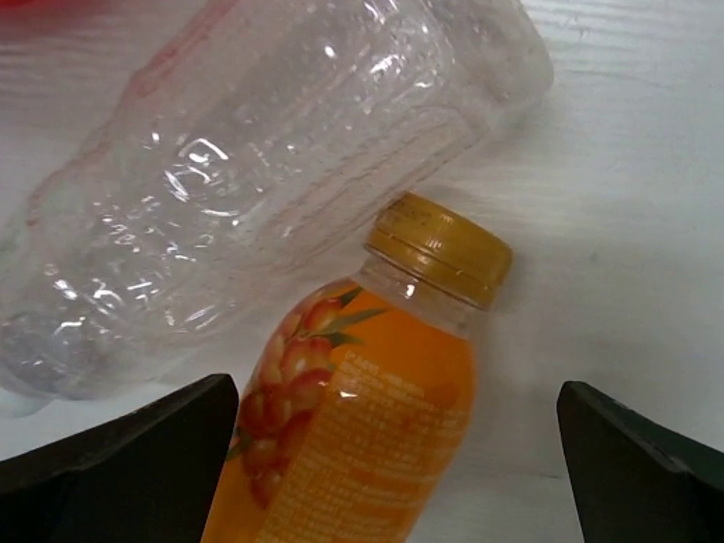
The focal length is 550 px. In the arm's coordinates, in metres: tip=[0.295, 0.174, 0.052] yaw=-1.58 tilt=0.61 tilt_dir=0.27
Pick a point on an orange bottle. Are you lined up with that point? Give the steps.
Orange bottle: pixel (355, 411)
Spot straight below the gripper: (395, 395)
Error right in the picture ≈ -0.005 m
Error up in the picture ≈ 0.005 m (measured parallel to the ground, though from here the point appears below the landing spot)
Picture right, in the arm's axes = (cos(yaw), sin(yaw)) = (cos(-1.58), sin(-1.58)) = (-0.009, -1.000)
Picture up, in the arm's axes = (-sin(yaw), cos(yaw)) = (1.000, -0.009)
Move = error right × picture right + error up × picture up = -0.005 × (-0.009, -1.000) + 0.005 × (1.000, -0.009) = (0.005, 0.005) m
New position = tip + move = (0.295, 0.174) + (0.005, 0.005) = (0.300, 0.179) m
Distance to move = √(0.005² + 0.005²) = 0.007 m
Lined up (within 0.02 m)? 0.007 < 0.02, so yes
